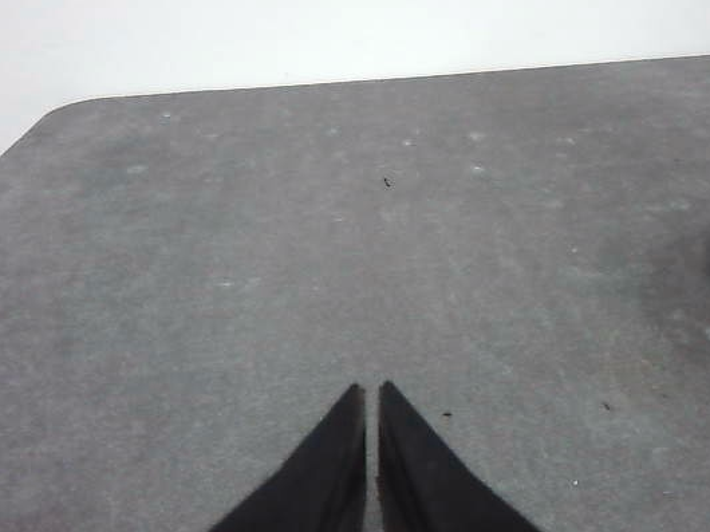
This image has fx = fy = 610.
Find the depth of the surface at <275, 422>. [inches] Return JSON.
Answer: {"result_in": 11.0}
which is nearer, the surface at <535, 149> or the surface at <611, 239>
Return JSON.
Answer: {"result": "surface at <611, 239>"}
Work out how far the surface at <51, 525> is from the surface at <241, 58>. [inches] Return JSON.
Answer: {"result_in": 22.1}
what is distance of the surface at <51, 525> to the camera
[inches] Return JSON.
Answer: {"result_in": 9.6}
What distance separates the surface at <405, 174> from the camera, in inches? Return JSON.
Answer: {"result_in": 19.5}
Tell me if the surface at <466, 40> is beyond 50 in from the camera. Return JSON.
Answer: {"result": false}
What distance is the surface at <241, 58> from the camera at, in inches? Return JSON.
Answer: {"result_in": 27.2}
